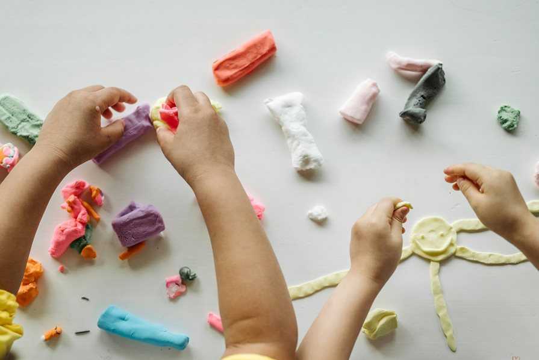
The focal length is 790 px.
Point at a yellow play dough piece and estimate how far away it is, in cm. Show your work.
Position in the image: (441, 306)
Opposite edges: (430, 261), (452, 350)
Span in pixels = sqrt((452 - 430)^2 + (350 - 261)^2) = 92 px
Actual span: about 9.9 cm
Depth = focal length * actual span / span in pixels = 790 * 9.9 / 92 = 85.0 cm
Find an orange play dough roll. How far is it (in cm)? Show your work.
Position in the image: (244, 59)
Opposite edges: (215, 79), (273, 39)
Span in pixels = sqrt((273 - 215)^2 + (79 - 39)^2) = 70 px
Actual span: about 7.8 cm
Depth = focal length * actual span / span in pixels = 790 * 7.8 / 70 = 88.0 cm
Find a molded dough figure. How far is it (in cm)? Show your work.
Position in the image: (295, 130)
Opposite edges: (281, 96), (311, 168)
Span in pixels = sqrt((311 - 281)^2 + (168 - 96)^2) = 78 px
Actual span: about 8.6 cm
Depth = focal length * actual span / span in pixels = 790 * 8.6 / 78 = 87.1 cm
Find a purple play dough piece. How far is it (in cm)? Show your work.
Position in the image: (129, 130)
Opposite edges: (97, 164), (149, 104)
Span in pixels = sqrt((149 - 97)^2 + (164 - 104)^2) = 79 px
Actual span: about 8.8 cm
Depth = focal length * actual span / span in pixels = 790 * 8.8 / 79 = 88.0 cm
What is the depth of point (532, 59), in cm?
89.0
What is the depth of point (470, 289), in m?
0.855
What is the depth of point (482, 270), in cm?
85.9
